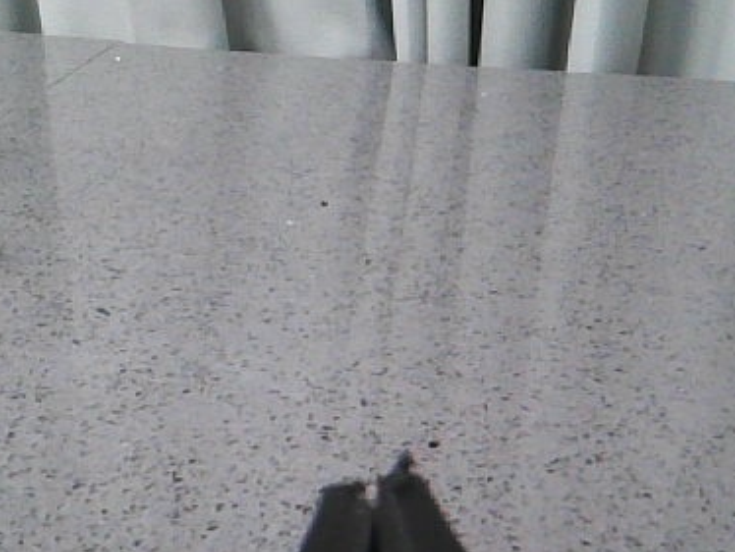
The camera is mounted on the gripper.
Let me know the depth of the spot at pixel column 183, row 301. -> Somewhere near 327 mm.
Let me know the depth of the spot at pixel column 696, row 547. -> Somewhere near 225 mm.
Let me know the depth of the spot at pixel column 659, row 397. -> Somewhere near 282 mm.
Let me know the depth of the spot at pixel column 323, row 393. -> Somewhere near 279 mm.
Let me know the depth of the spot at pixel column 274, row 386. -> Somewhere near 282 mm.
